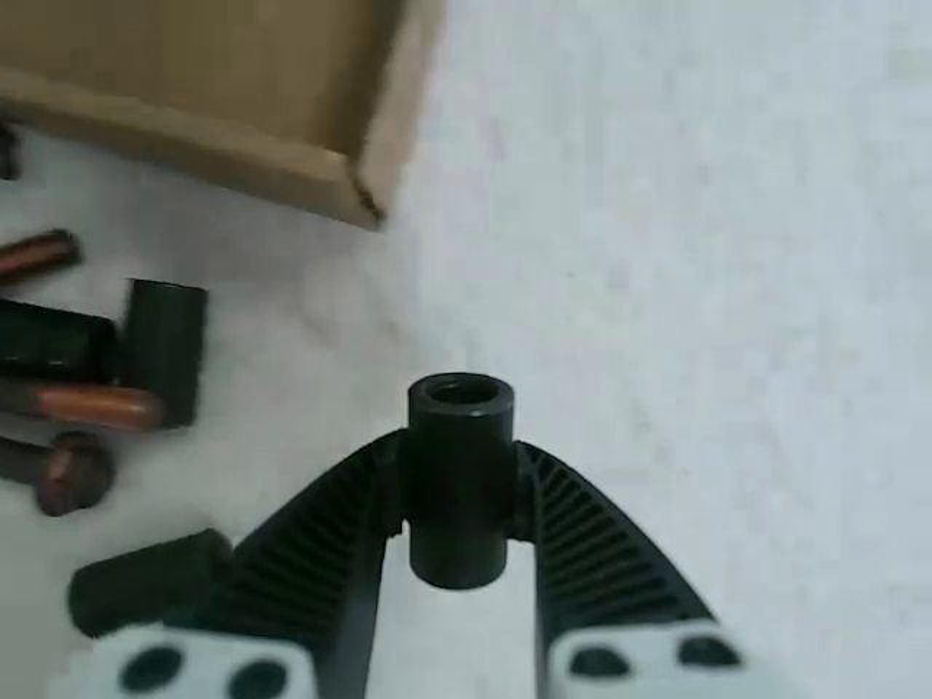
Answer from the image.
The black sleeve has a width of 0.8 inches.
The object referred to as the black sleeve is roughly 1.6 inches long.
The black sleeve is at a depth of 4.5 inches.
